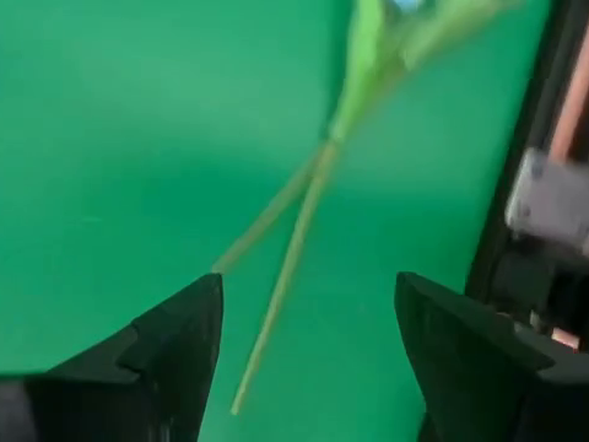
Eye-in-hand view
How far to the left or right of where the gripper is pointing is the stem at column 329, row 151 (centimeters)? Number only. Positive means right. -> 2.5
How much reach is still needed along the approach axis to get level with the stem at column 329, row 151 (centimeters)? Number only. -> 18.0
